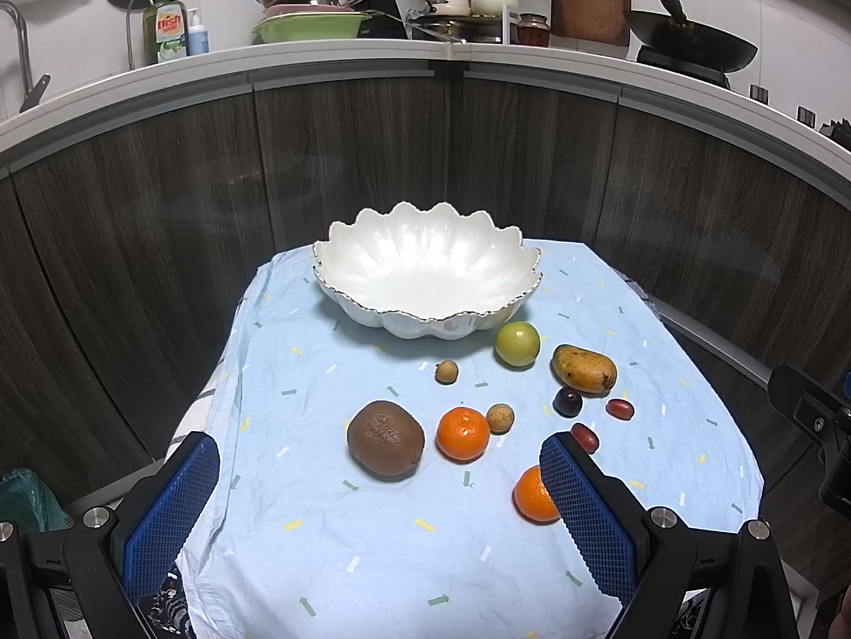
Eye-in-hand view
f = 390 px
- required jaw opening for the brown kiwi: 6.1 cm
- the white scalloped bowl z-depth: 54.6 cm
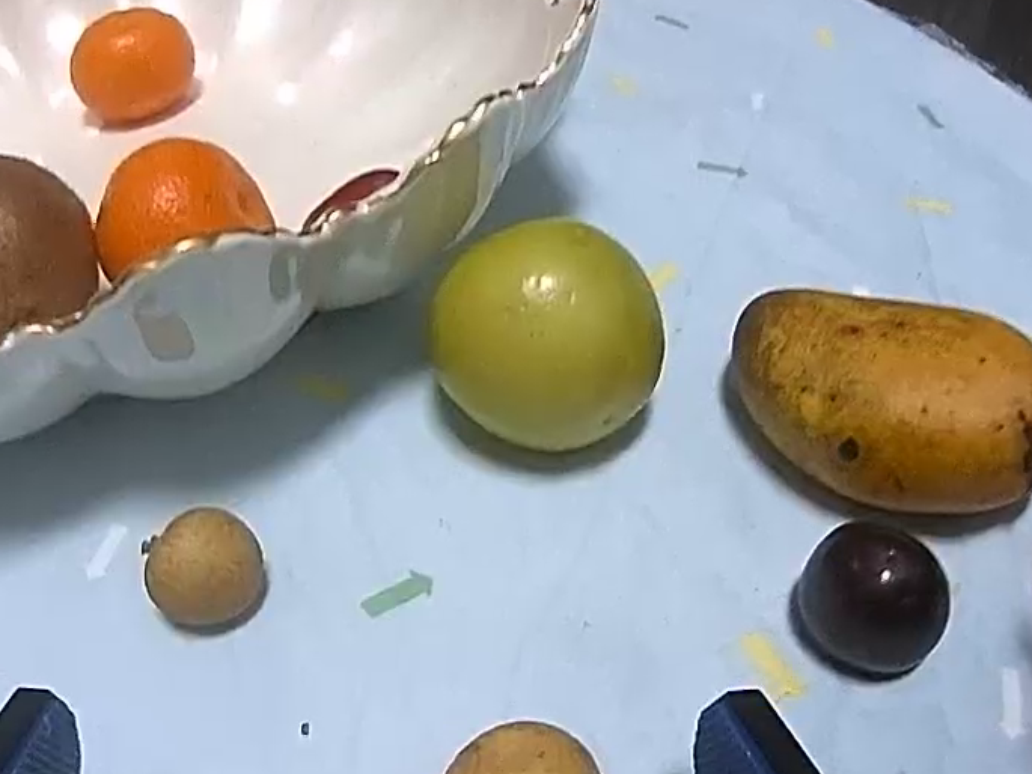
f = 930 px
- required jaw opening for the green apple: 4.6 cm
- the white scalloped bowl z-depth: 30.8 cm
